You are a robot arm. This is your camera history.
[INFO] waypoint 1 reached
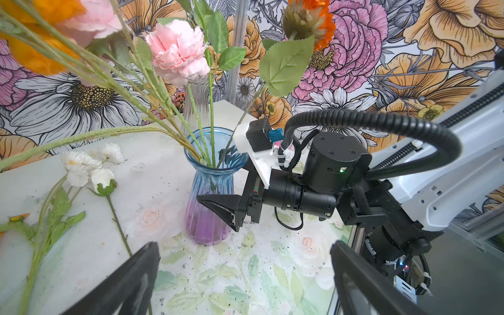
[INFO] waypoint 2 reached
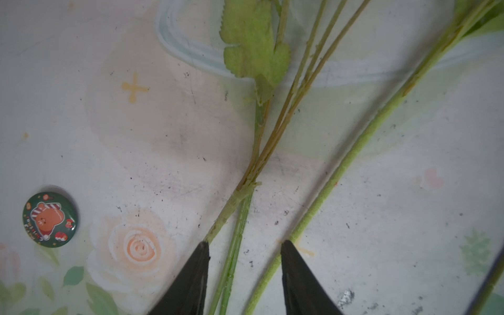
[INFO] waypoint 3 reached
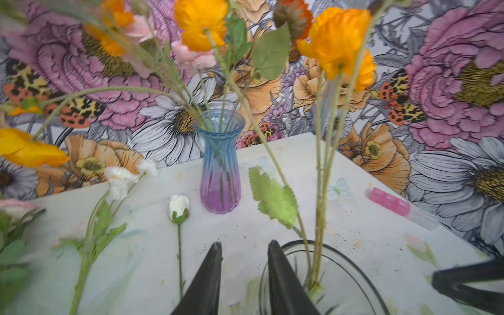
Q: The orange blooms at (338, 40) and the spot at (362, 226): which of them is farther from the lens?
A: Given the orange blooms at (338, 40) and the spot at (362, 226), the farther one from the lens is the spot at (362, 226).
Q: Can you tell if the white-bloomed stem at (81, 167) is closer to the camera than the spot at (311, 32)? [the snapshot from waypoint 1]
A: No
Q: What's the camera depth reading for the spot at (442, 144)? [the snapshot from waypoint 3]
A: The distance from the camera to the spot at (442, 144) is 48.3 centimetres.
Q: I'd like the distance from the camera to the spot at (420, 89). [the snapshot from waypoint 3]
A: The distance from the camera to the spot at (420, 89) is 50.1 centimetres.
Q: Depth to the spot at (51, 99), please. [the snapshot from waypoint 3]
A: The scene depth at the spot at (51, 99) is 38.0 centimetres.
